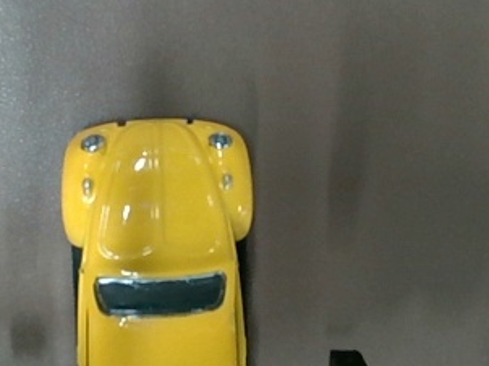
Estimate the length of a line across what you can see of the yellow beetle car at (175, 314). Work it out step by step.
True size ≈ 4.0 cm
Endpoints: (76, 314), (243, 314)
Size in pixels = 243 - 76 = 167 px
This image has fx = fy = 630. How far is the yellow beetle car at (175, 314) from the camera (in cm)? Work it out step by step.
Distance = focal length · true size / size in pixels = 630 · 4.0 / 167 = 15.1 cm
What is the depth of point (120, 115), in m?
0.168
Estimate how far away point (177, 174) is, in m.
0.150
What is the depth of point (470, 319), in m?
0.179
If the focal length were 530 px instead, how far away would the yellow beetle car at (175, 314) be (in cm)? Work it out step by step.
Distance = focal length · true size / size in pixels = 530 · 4.0 / 167 = 12.7 cm
